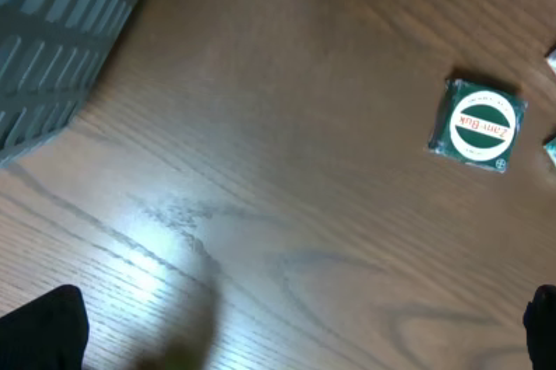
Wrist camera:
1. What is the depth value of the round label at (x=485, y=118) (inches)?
Around 14.3 in.
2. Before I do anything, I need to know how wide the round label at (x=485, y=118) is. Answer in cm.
5.4 cm or so.
